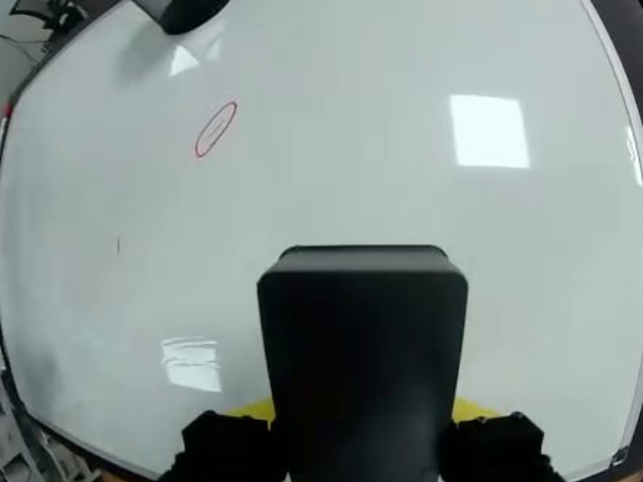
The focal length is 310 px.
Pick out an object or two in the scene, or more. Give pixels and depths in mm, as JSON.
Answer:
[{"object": "dark grey block eraser", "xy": [365, 383], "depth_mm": 70}]

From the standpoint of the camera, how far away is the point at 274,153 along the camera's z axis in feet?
0.643

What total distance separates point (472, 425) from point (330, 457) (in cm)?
4.3

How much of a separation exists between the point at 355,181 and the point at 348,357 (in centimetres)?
13.3

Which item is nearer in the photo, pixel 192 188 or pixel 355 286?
pixel 355 286

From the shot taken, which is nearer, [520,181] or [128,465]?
[520,181]

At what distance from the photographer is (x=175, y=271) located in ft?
0.687

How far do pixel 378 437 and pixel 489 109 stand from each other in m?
0.198

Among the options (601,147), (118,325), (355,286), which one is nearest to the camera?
(355,286)

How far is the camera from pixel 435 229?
0.175 meters

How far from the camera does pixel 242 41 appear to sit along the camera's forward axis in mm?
206

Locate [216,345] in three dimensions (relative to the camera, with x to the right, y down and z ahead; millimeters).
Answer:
(-77, 72, 202)

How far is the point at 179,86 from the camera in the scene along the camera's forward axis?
216 millimetres

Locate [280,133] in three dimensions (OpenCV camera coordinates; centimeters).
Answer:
(-2.9, -7.2, 19.6)

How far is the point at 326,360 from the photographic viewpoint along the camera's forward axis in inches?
2.78

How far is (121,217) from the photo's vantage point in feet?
0.732

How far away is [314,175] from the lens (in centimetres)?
19.0
